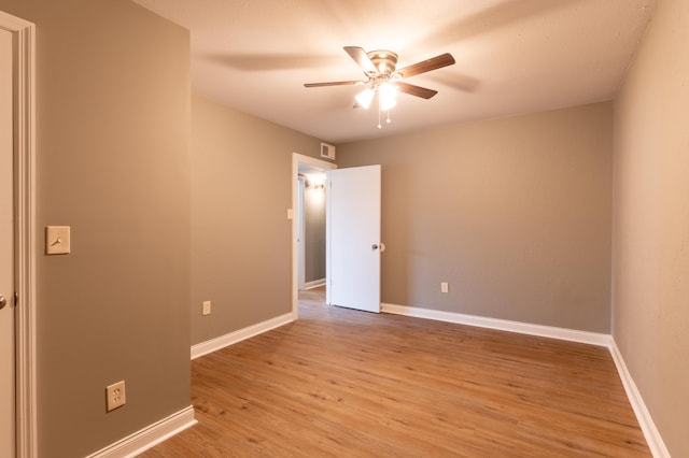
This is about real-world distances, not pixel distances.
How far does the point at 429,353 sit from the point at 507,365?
65 cm

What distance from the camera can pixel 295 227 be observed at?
4.16 metres

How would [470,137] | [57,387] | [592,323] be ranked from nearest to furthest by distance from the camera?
[57,387], [592,323], [470,137]

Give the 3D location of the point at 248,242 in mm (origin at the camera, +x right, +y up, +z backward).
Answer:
(-1008, -141, -3570)

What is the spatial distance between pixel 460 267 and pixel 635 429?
2195 millimetres

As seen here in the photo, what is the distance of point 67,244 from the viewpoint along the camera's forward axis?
5.01 ft

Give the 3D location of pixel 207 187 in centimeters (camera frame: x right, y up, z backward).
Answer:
(-126, 38, -314)

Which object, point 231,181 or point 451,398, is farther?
point 231,181

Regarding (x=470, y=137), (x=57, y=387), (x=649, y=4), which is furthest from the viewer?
(x=470, y=137)

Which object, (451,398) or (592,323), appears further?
(592,323)

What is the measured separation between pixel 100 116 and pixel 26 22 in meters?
0.41

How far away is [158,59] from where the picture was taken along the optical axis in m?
1.87

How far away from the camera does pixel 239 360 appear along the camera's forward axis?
2.96m

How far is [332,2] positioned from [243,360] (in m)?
2.73

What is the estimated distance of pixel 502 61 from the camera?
2430mm

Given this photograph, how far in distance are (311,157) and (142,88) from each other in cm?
276

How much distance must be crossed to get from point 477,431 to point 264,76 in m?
2.83

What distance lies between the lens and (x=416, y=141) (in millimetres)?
4297

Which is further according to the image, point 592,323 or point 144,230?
point 592,323

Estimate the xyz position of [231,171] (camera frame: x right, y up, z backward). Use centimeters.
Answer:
(-111, 57, -338)

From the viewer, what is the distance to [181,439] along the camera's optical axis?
1.89m

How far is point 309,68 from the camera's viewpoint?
253 centimetres

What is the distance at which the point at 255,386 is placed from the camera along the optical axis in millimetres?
2498
